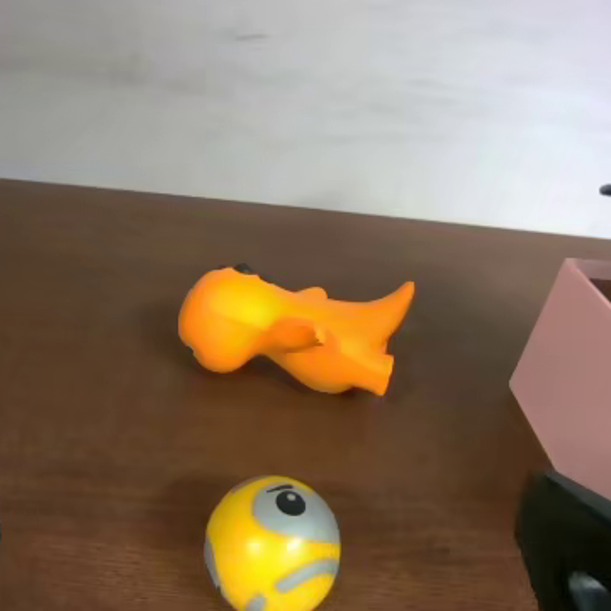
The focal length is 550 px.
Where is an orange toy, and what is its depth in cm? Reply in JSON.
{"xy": [321, 336], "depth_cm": 32.0}
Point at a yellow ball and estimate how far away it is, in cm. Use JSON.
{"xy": [272, 528], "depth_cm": 22.0}
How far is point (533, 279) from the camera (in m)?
0.53
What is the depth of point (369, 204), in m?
0.62
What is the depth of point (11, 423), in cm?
31.7
